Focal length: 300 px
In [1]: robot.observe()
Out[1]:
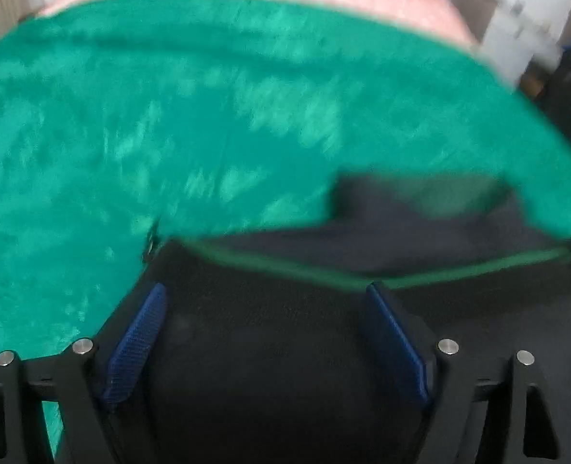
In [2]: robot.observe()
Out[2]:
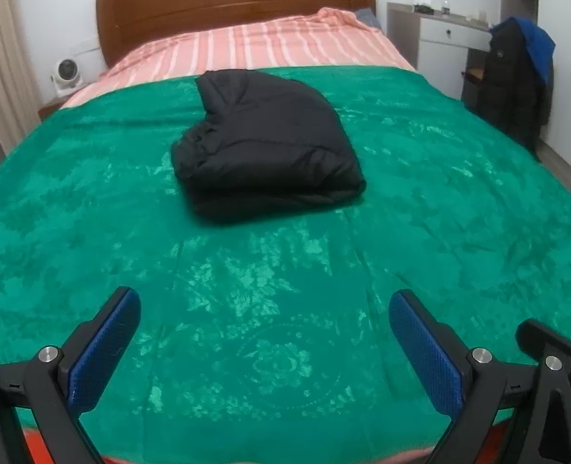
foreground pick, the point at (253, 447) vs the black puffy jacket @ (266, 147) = The point at (253, 447)
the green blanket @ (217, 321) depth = 29.1 cm
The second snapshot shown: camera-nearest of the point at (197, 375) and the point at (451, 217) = The point at (197, 375)
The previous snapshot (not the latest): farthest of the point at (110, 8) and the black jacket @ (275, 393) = The point at (110, 8)
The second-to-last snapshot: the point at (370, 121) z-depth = 32.3 cm
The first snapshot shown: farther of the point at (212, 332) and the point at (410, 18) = The point at (410, 18)
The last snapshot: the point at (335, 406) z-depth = 22.7 cm
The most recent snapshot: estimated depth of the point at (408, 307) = 10.2 cm
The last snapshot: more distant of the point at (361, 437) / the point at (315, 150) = The point at (315, 150)
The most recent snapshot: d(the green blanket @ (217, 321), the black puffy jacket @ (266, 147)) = 21.4 cm
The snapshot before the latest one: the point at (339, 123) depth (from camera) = 30.7 cm
